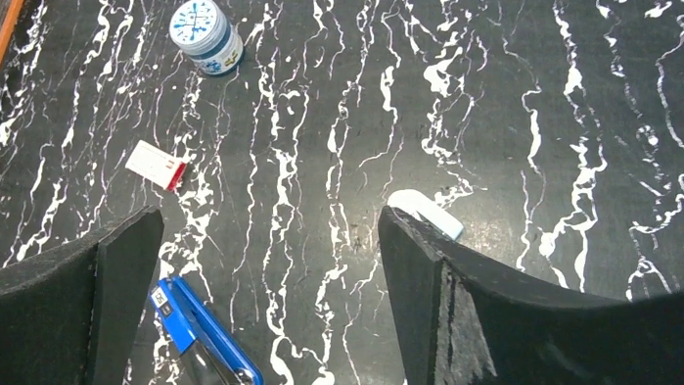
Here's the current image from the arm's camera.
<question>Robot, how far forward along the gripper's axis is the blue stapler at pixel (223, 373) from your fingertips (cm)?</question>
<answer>2.4 cm in the pointing direction.</answer>
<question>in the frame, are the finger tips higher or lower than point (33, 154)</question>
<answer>In the frame, the finger tips appear lower than point (33, 154).</answer>
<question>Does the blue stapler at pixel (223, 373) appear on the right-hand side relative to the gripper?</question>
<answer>Nope.</answer>
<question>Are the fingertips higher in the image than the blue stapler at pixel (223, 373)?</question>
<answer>Yep.</answer>
